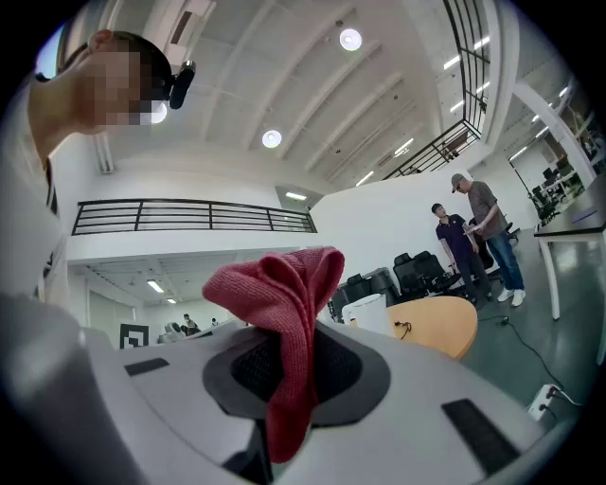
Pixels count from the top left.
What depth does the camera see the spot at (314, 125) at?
4.20 meters
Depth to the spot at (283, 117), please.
3.69 meters
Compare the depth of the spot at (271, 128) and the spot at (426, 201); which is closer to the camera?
The spot at (426, 201)
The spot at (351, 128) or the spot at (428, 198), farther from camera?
The spot at (351, 128)
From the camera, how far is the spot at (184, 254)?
2.21 meters
